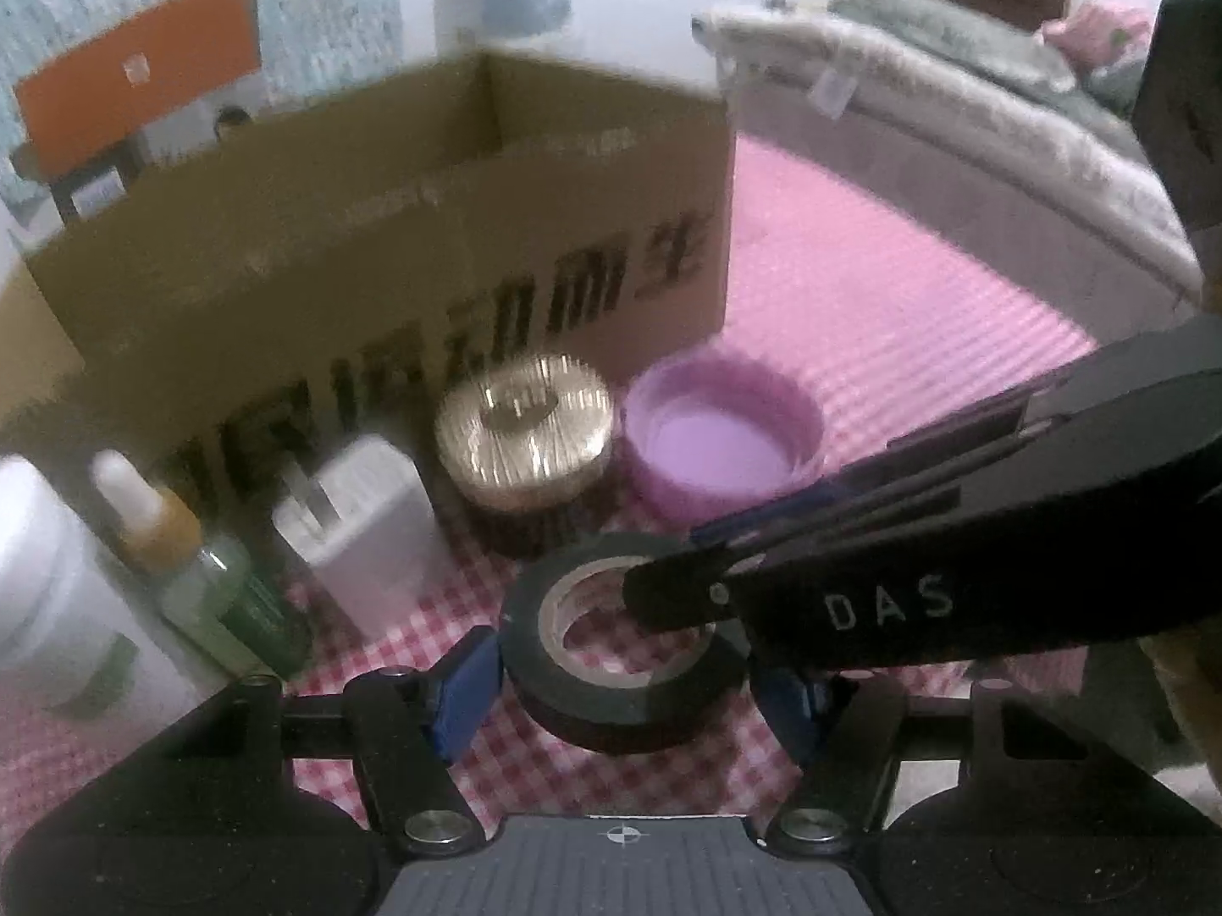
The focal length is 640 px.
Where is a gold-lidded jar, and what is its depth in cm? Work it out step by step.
Location: (522, 434)
Edge pixels: (456, 486), (615, 421)
Span in pixels = √((615 − 456)² + (486 − 421)²) = 172 px
Actual span ≈ 5.0 cm
Distance from the camera = focal length × actual span ÷ span in pixels = 640 × 5.0 ÷ 172 = 18.6 cm
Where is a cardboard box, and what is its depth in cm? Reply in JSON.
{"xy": [283, 289], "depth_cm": 14.4}
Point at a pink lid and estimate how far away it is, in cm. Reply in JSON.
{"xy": [725, 434], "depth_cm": 23.3}
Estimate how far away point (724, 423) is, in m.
0.236
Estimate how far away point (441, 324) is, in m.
0.185
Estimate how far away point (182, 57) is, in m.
0.642
